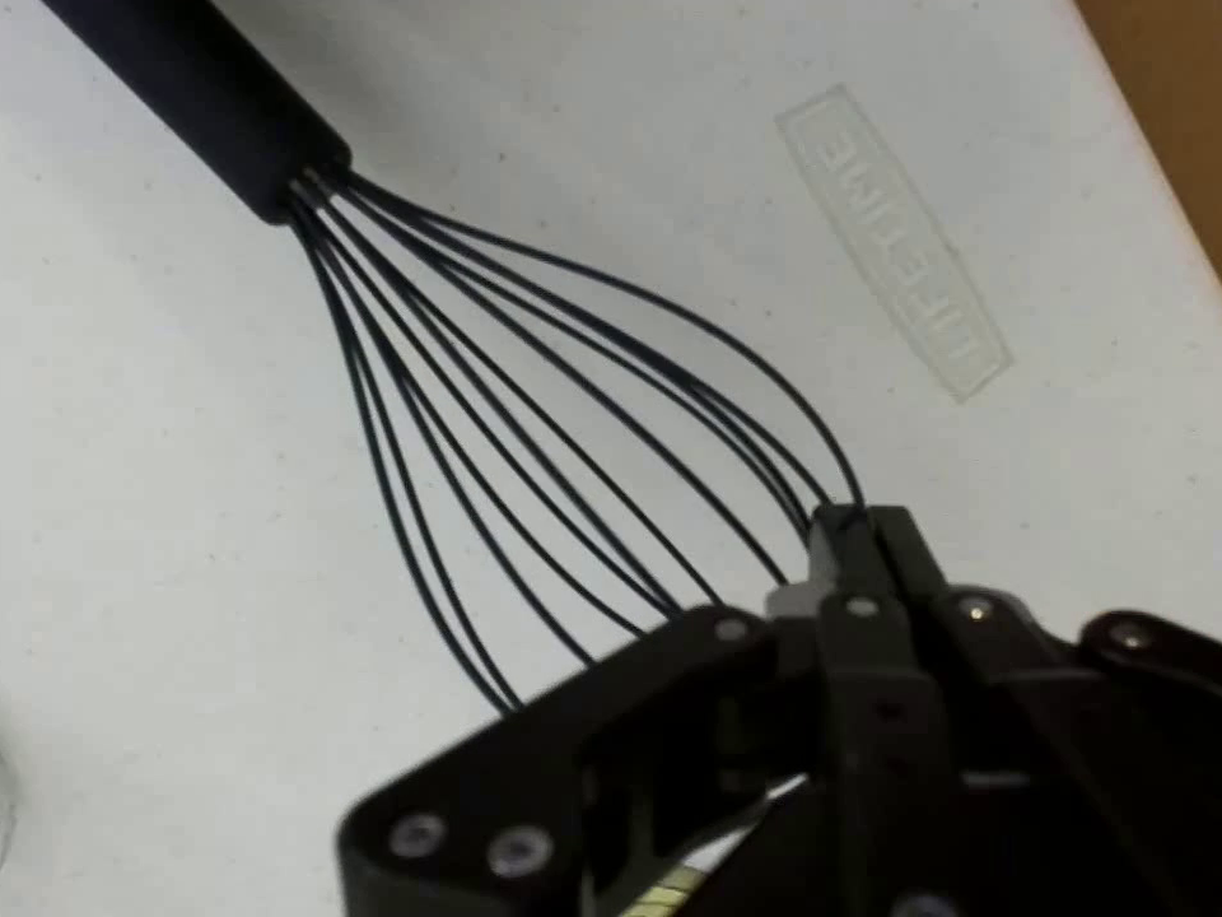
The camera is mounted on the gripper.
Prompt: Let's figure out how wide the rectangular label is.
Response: 21 millimeters

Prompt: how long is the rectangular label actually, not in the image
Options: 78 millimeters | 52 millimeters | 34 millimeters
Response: 78 millimeters

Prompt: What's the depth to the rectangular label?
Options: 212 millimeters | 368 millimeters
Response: 212 millimeters

